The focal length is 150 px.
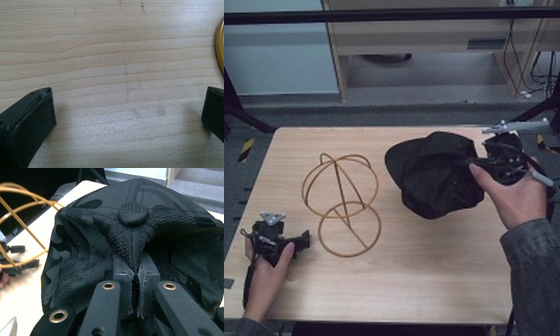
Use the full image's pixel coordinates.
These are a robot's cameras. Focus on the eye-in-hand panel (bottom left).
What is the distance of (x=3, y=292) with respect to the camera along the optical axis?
43.7 centimetres

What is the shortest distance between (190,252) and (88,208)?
0.081 metres

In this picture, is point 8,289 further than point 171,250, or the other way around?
point 8,289

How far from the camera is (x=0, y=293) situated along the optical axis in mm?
436

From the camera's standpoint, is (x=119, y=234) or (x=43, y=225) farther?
(x=43, y=225)

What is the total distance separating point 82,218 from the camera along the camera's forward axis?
101mm

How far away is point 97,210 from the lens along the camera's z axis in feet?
0.333

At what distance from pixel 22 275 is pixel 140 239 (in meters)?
0.471

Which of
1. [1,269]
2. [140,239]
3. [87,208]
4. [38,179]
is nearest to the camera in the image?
[140,239]

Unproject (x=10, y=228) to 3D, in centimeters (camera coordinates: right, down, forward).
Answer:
(-97.0, -22.4, 147.6)

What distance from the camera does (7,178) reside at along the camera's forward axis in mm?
1244

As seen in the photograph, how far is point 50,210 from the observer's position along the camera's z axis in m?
0.632

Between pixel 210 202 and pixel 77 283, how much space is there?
1.486 meters

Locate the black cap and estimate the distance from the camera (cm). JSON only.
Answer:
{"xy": [134, 238], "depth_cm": 8.7}

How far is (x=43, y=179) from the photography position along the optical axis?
149.1cm

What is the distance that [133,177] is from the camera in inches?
64.73

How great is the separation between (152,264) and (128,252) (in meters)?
0.015

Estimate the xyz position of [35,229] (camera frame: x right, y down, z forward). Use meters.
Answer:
(-0.285, -0.082, 0.574)
